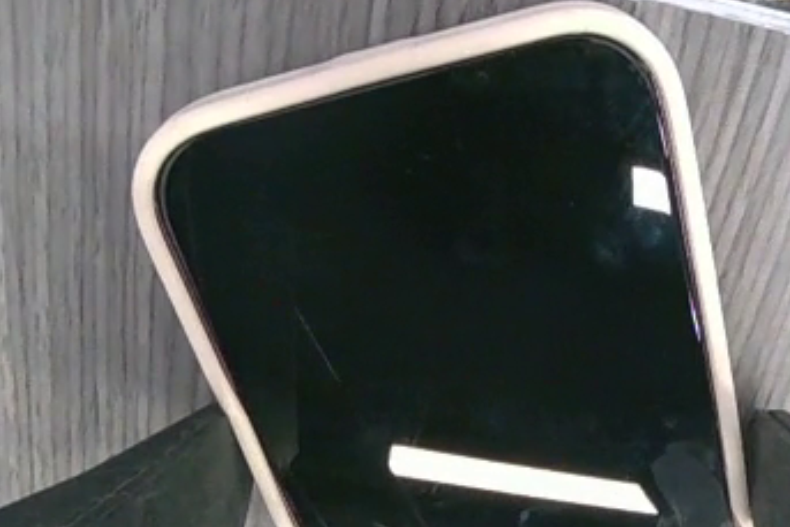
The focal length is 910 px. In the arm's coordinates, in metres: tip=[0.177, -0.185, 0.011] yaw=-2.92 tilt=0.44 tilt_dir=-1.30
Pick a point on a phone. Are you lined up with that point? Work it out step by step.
Phone: pixel (431, 245)
Spot straight below the gripper: (493, 432)
Error right in the picture ≈ -0.008 m
Error up in the picture ≈ 0.036 m
Picture right, in the arm's axes = (cos(yaw), sin(yaw)) = (cos(-2.92), sin(-2.92)) = (-0.976, -0.220)
Picture up, in the arm's axes = (-sin(yaw), cos(yaw)) = (0.220, -0.976)
Move = error right × picture right + error up × picture up = -0.008 × (-0.976, -0.220) + 0.036 × (0.220, -0.976) = (0.016, -0.033) m
New position = tip + move = (0.177, -0.185) + (0.016, -0.033) = (0.193, -0.218) m
Distance to move = √(0.016² + (-0.033)²) = 0.037 m
Lined up (within 0.02 m)? 0.037 ≥ 0.02, so no
